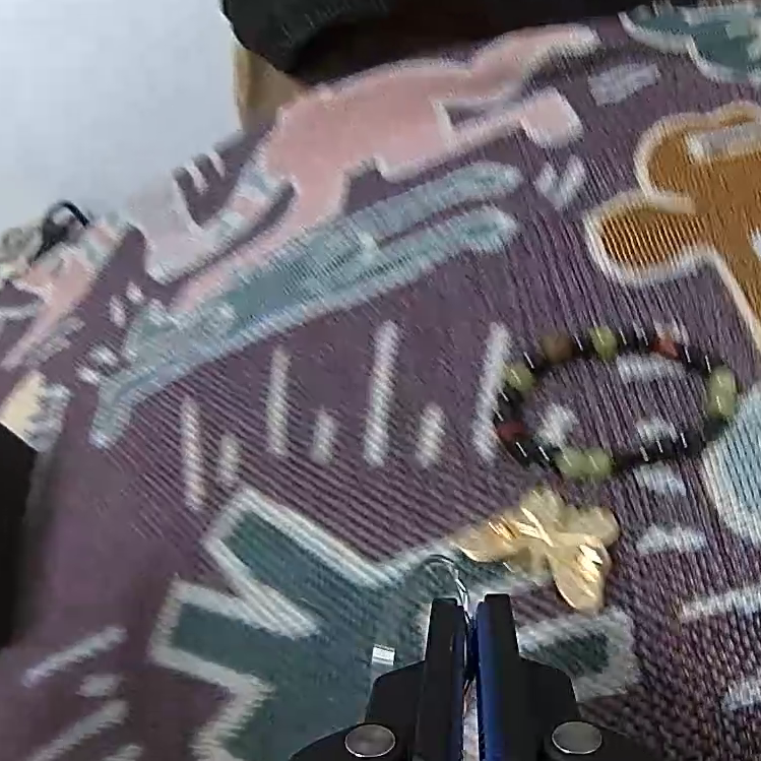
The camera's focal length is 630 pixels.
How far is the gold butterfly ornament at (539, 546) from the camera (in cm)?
17.7
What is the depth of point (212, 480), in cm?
22.8
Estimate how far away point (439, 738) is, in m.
0.082
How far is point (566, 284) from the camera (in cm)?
22.2
